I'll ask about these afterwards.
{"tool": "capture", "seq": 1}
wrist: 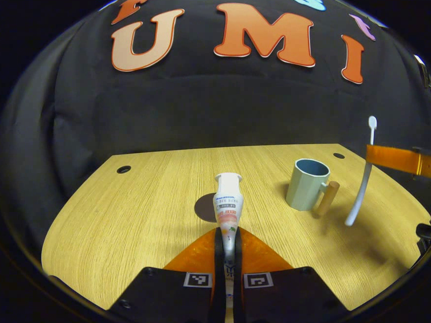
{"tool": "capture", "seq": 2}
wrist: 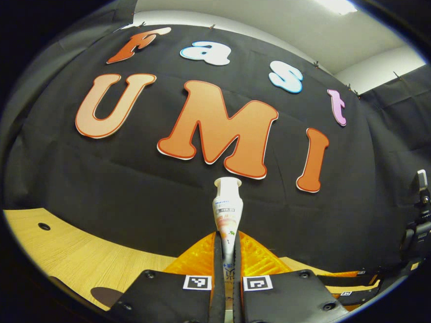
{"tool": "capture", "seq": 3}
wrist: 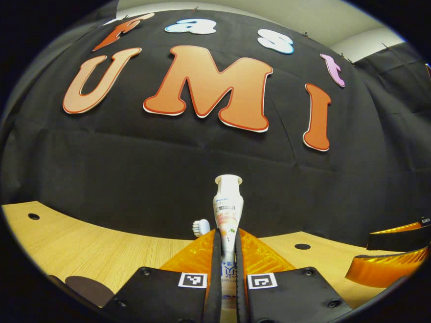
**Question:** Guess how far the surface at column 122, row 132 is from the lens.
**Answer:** Approximately 380 millimetres.

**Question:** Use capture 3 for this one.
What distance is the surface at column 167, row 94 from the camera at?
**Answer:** About 401 millimetres.

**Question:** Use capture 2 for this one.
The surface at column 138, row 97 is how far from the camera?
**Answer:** The surface at column 138, row 97 sits about 465 millimetres away.

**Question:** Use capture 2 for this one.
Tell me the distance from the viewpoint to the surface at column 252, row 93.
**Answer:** Its depth is about 559 millimetres.

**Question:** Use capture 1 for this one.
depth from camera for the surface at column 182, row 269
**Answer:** Maybe 74 millimetres.

